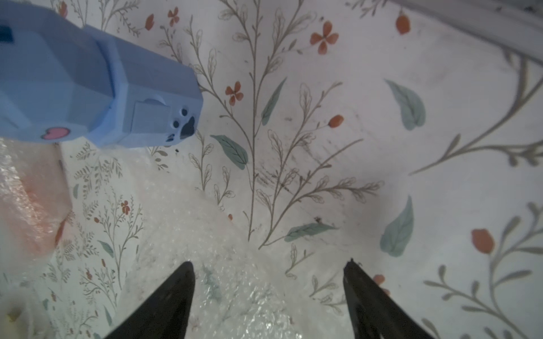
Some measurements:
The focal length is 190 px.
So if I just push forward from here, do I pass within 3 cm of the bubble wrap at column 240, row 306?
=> No
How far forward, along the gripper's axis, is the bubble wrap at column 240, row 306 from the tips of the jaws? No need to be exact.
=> About 3 cm
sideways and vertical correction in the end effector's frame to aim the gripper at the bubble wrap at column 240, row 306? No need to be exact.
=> 2 cm left and 7 cm down
